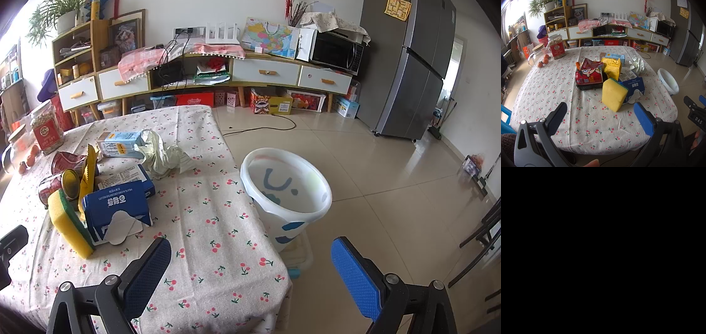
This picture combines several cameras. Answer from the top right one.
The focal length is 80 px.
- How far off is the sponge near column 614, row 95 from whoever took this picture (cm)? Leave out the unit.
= 18.1
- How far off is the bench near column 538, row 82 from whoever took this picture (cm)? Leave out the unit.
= 29.0
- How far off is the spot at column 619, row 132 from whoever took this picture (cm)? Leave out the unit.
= 18.3
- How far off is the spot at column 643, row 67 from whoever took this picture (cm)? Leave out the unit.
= 29.1
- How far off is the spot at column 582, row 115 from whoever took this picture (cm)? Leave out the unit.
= 21.4
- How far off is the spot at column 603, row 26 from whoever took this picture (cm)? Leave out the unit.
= 99.1
